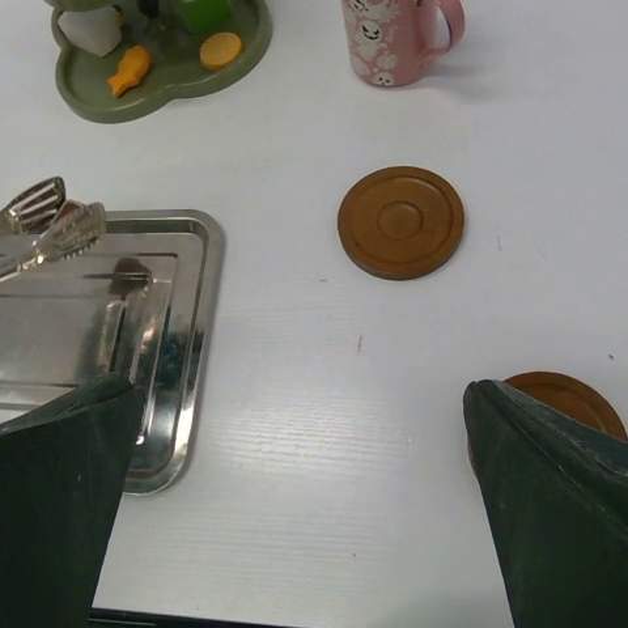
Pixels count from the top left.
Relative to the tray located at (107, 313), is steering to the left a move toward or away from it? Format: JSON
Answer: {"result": "toward"}
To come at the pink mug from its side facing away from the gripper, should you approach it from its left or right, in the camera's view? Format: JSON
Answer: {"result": "right"}
